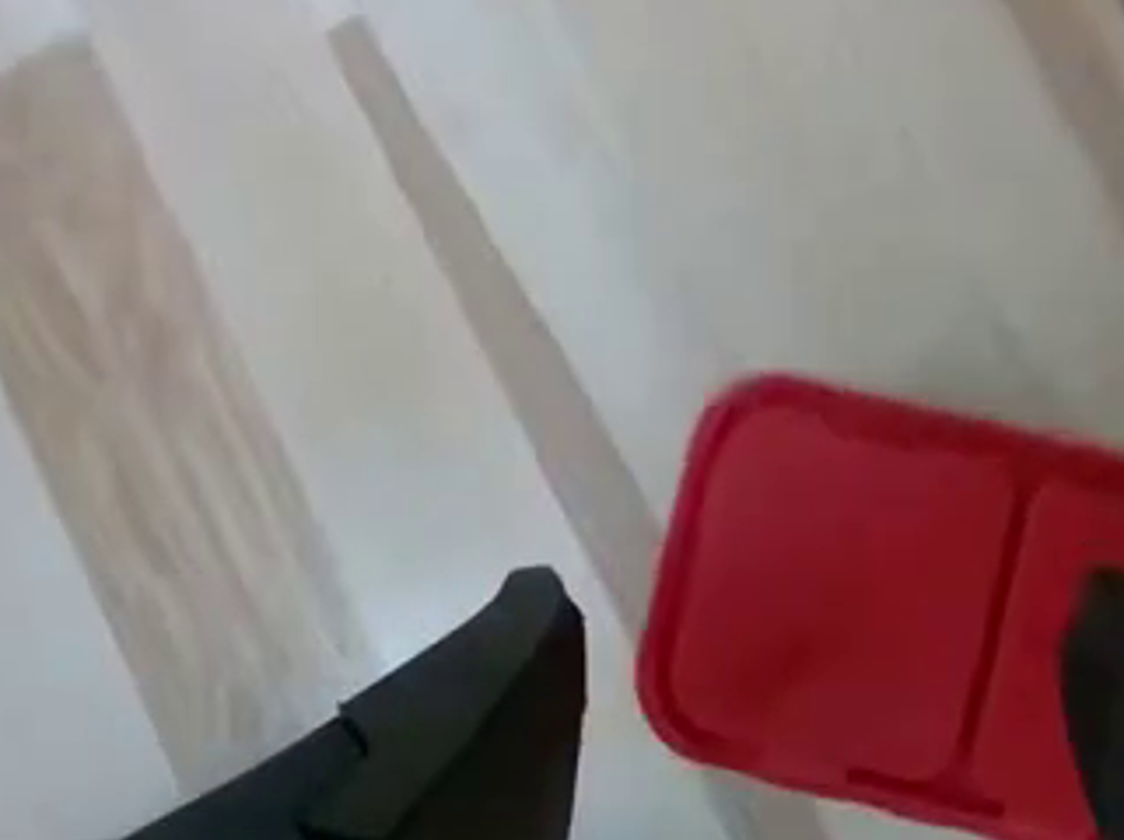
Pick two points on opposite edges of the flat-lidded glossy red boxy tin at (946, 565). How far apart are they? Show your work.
True size ≈ 4.8 cm
Edge pixels: (884, 810), (984, 420)
Apparent size = √((984 - 884)² + (810 - 420)²) = 403 px
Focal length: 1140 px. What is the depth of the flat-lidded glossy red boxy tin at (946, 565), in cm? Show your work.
Depth = focal length · true size / apparent size = 1140 · 4.8 / 403 = 13.6 cm
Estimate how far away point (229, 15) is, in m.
0.235
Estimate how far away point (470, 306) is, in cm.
22.7
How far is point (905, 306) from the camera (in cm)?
22.3
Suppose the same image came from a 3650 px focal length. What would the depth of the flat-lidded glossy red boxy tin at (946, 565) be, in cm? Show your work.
Depth = focal length · true size / apparent size = 3650 · 4.8 / 403 = 43.5 cm
